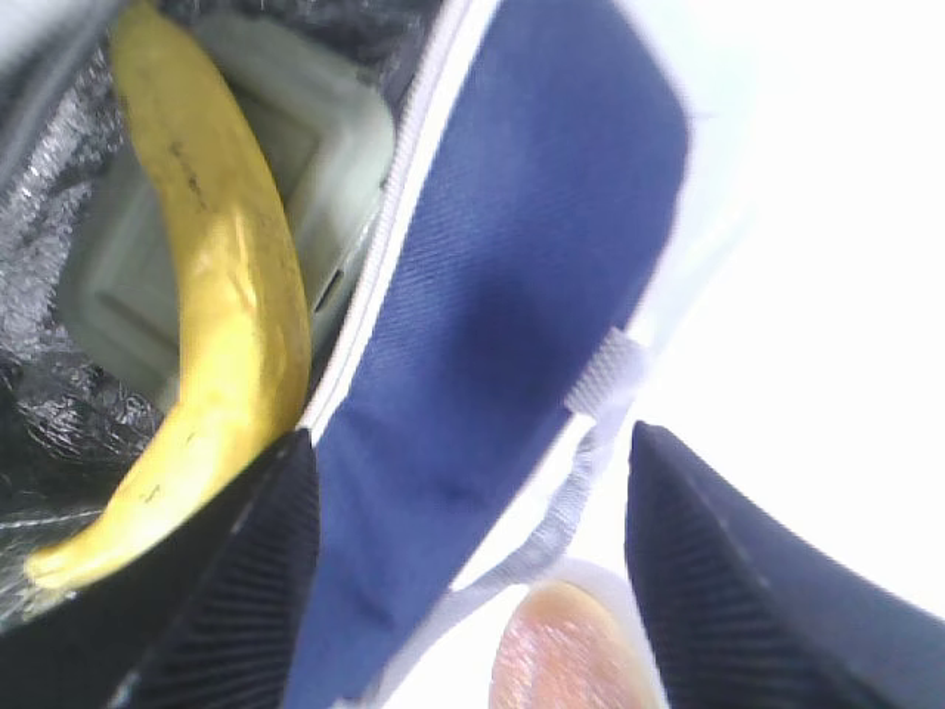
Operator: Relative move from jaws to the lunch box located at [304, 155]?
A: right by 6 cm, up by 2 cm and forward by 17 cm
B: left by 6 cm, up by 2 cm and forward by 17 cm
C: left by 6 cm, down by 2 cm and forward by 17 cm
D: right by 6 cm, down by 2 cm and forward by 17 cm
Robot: B
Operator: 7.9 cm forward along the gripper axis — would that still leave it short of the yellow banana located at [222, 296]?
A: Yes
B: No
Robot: A
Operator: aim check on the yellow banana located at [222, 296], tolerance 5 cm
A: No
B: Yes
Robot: A
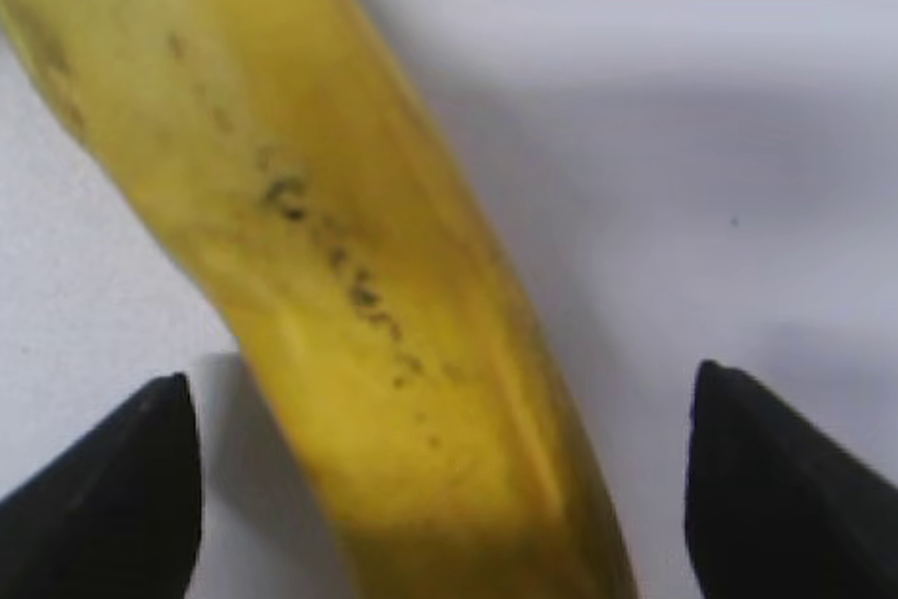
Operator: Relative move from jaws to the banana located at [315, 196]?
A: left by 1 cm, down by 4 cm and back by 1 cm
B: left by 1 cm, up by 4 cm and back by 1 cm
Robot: B
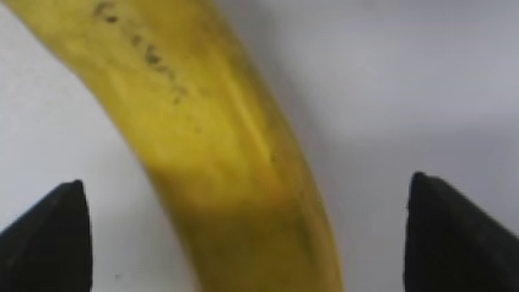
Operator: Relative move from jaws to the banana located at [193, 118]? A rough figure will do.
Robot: left by 1 cm, up by 2 cm and forward by 1 cm
